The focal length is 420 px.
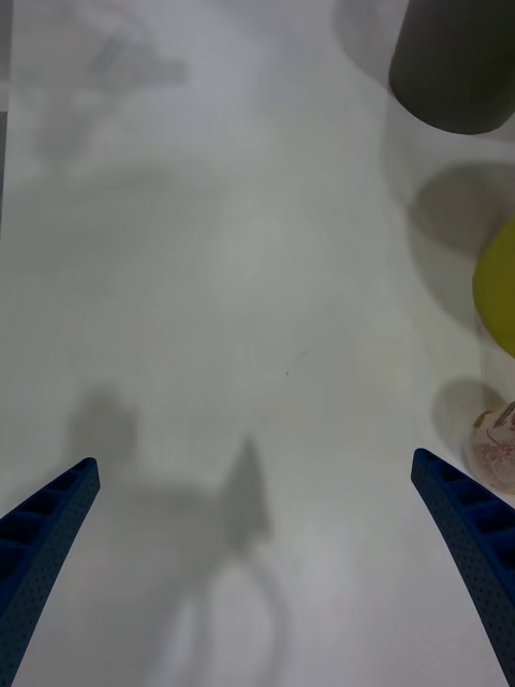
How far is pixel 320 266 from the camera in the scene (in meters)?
0.39

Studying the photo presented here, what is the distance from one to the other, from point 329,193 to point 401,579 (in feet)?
1.14

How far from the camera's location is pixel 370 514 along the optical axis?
12.55 inches

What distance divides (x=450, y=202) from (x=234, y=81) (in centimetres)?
27.2

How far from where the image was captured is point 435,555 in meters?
0.31

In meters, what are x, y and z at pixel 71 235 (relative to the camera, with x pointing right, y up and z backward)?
(-0.159, 0.098, -0.368)

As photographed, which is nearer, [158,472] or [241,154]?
[158,472]

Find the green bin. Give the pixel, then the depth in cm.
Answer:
[499,284], 36.2 cm

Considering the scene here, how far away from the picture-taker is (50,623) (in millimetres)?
262

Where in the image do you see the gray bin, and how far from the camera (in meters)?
[451, 64], 0.414 meters

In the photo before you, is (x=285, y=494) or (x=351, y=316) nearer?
(x=285, y=494)

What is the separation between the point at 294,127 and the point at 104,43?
232 millimetres

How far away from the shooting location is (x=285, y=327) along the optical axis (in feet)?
1.20

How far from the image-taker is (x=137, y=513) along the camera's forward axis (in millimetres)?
293

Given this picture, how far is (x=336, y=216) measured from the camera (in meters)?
0.42

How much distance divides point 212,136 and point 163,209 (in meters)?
0.11

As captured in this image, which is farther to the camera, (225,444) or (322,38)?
(322,38)

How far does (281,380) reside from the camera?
347mm

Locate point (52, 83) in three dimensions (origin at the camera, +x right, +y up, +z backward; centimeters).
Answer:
(-20.8, 27.3, -43.2)
